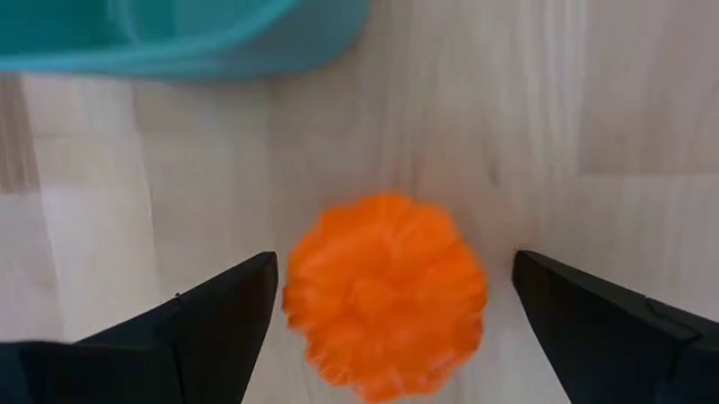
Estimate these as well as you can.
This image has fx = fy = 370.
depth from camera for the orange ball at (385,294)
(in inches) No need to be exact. about 3 in
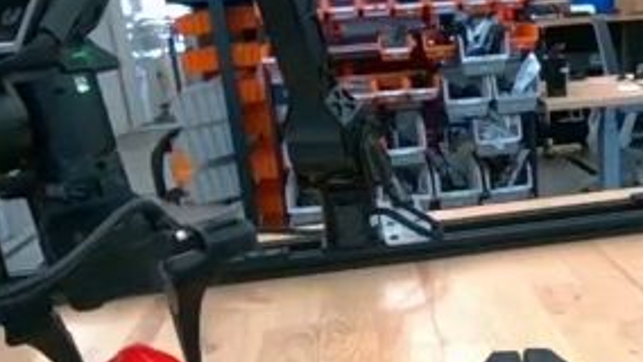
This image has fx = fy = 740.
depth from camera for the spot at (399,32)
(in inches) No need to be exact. about 88 in
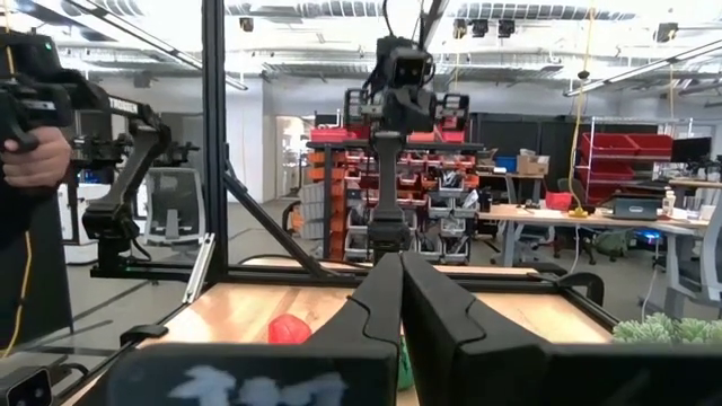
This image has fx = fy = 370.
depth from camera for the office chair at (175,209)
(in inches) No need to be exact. about 118 in
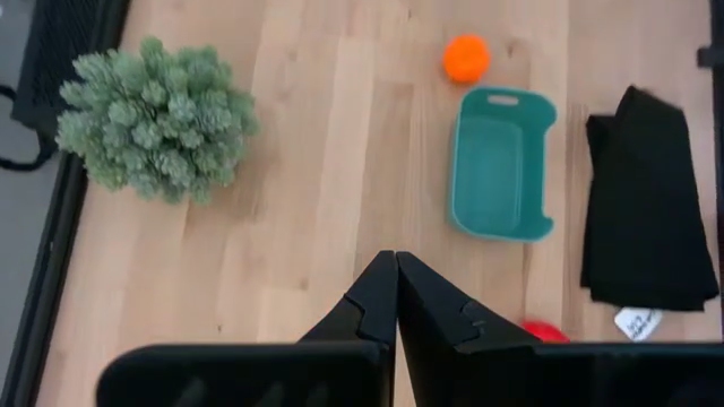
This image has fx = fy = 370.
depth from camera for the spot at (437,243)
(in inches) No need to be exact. about 16 in
